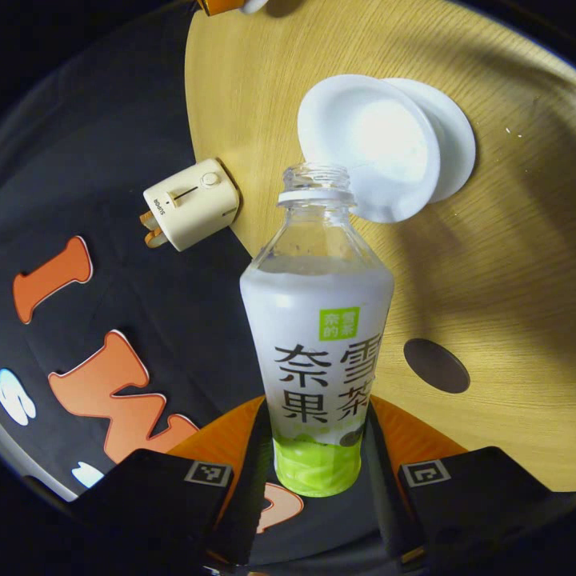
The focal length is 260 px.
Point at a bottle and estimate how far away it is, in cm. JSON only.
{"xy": [316, 281], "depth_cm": 7.5}
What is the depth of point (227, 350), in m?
0.561
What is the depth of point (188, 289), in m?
0.570
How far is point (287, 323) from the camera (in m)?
0.078
